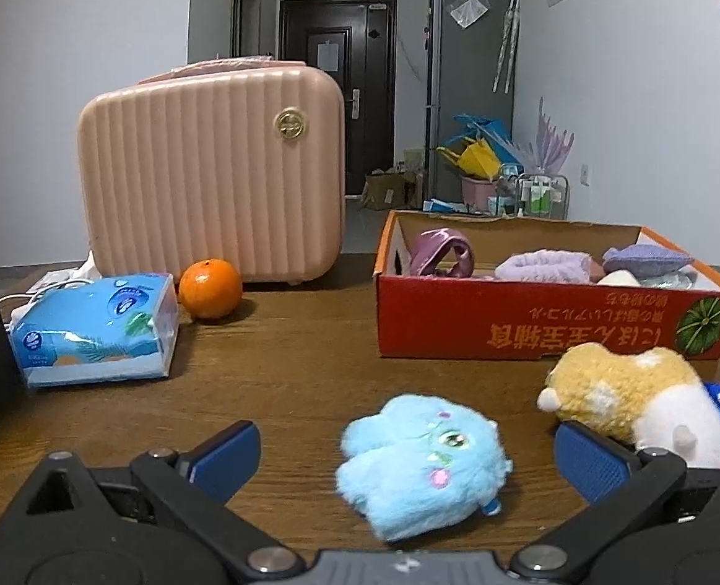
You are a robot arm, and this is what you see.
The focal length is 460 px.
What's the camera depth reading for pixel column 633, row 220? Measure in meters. 1.37 m
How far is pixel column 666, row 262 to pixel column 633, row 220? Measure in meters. 1.18 m
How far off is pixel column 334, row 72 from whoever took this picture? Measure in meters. 4.34 m
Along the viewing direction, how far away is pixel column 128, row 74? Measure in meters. 2.31 m
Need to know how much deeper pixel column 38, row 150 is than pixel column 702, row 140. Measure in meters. 1.51 m
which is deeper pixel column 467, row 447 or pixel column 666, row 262 pixel column 666, row 262
